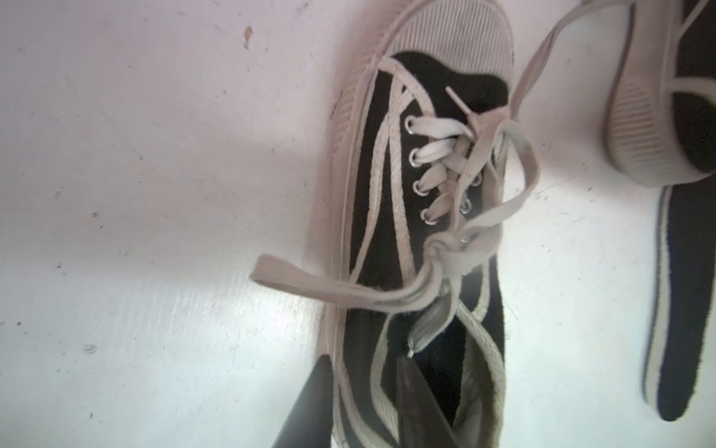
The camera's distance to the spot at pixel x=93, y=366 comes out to 5.9 inches.
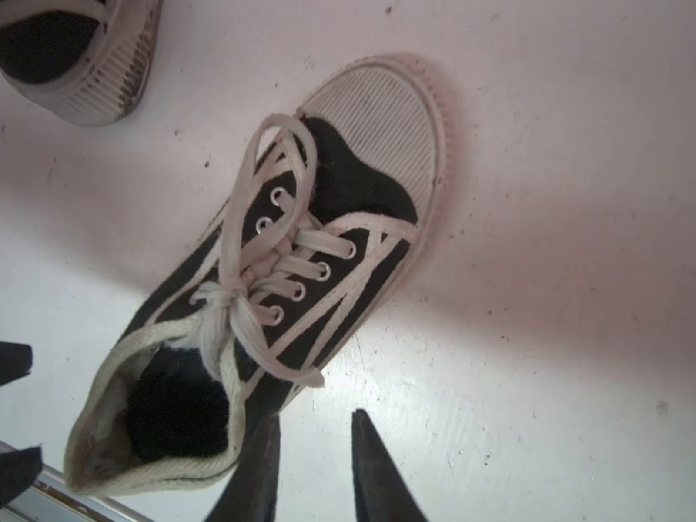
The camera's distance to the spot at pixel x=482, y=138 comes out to 6.8 inches.
